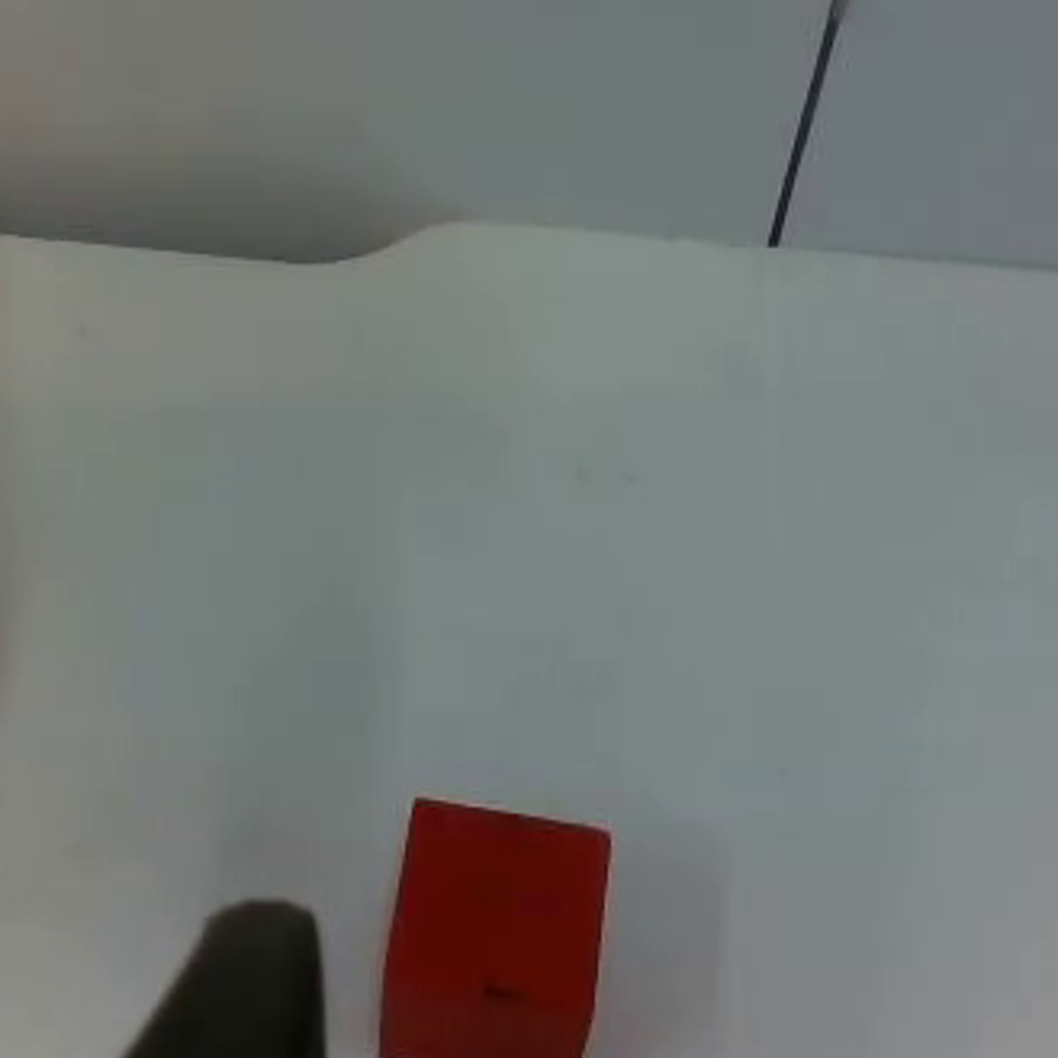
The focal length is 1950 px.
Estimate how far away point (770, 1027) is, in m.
0.508
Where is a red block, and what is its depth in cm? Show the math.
Position in the image: (503, 889)
Edges: (394, 928), (597, 962)
Apparent span = √((597 − 394)² + (962 − 928)²) = 206 px
Real span ≈ 4.8 cm
Distance = focal length × real span ÷ apparent span = 1950 × 4.8 ÷ 206 = 45.4 cm
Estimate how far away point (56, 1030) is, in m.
0.498
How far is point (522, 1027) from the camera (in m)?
0.465
